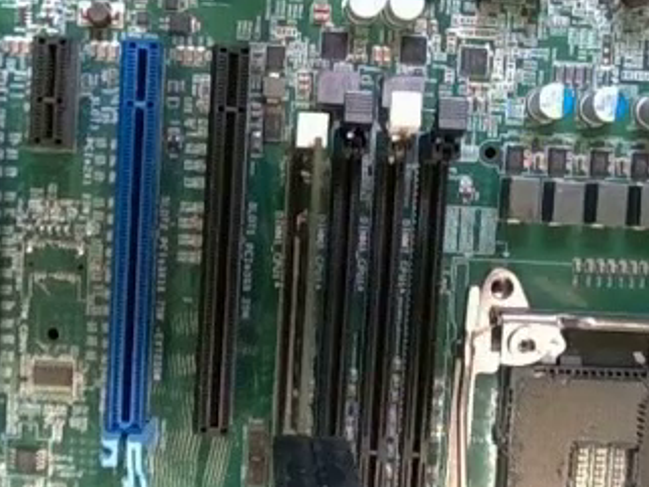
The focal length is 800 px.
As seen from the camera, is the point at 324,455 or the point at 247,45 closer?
the point at 324,455

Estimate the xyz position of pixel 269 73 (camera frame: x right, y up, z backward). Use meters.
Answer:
(-0.013, 0.040, -0.186)

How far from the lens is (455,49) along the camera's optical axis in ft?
0.628

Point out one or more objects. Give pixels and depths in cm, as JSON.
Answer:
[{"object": "ram", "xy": [306, 269], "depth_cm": 18.8}, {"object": "metal CPU socket", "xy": [613, 439], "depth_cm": 20.1}]

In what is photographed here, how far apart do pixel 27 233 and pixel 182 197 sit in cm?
3.8

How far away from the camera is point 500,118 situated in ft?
0.636

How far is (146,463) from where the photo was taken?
0.618 feet

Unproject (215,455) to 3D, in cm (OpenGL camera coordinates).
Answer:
(-2.7, -5.1, -19.1)

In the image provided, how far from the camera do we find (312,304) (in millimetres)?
189

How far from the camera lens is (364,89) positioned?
0.189 metres

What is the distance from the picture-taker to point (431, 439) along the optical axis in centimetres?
19.7

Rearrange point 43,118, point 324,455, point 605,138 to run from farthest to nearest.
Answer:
point 605,138 > point 43,118 > point 324,455

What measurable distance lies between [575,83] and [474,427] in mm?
86

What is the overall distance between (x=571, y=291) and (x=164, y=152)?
0.103 m

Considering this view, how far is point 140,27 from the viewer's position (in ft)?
0.599

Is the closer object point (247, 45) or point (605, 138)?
point (247, 45)

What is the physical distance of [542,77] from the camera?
19.4 cm

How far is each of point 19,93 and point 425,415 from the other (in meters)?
0.123
